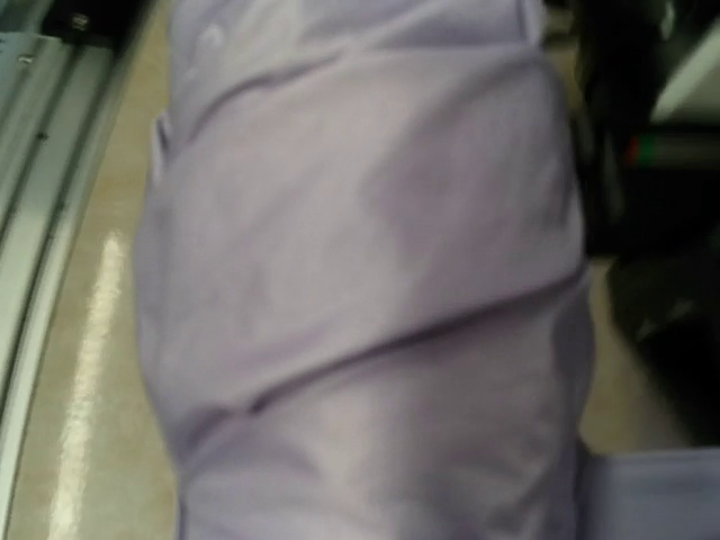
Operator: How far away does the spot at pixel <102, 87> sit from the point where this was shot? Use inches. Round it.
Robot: Roughly 14in.
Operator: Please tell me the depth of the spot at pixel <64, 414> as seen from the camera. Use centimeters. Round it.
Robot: Roughly 28cm.
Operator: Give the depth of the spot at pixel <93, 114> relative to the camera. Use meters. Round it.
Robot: Roughly 0.35m.
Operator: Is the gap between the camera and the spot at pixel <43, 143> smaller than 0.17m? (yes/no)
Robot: No.
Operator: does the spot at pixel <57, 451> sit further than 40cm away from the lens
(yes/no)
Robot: No.
